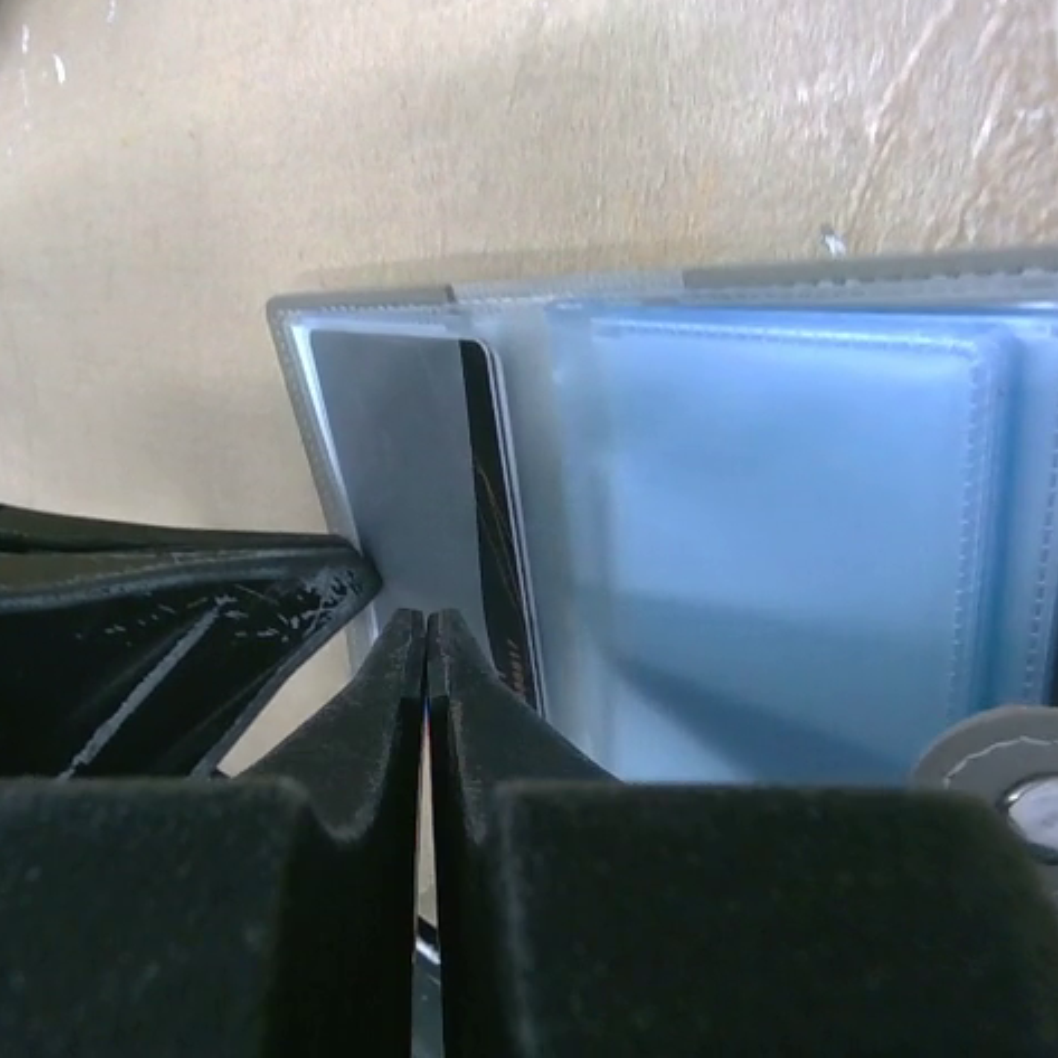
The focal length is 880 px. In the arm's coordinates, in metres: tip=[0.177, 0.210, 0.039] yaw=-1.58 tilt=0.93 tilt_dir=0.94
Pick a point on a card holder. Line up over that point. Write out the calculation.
Card holder: at (788, 475)
Going straight down, the gripper lands at: (517, 585)
Gap right in the picture ~ 0.048 m
Gap up in the picture ~ 0.033 m
Picture right, in the arm's axes = (cos(yaw), sin(yaw)) = (cos(-1.58), sin(-1.58)) = (-0.009, -1.000)
Picture up, in the arm's axes = (-sin(yaw), cos(yaw)) = (1.000, -0.009)
Move = gap right * picture right + gap up * picture up = 0.048 * (-0.009, -1.000) + 0.033 * (1.000, -0.009) = (0.033, -0.048) m
Target = tip + move = (0.177, 0.210) + (0.033, -0.048) = (0.210, 0.162) m
Distance to move = sqrt(0.033**2 + (-0.048)**2) = 0.058 m
Already lined up (within 0.02 m)? 0.058 >= 0.02, so no
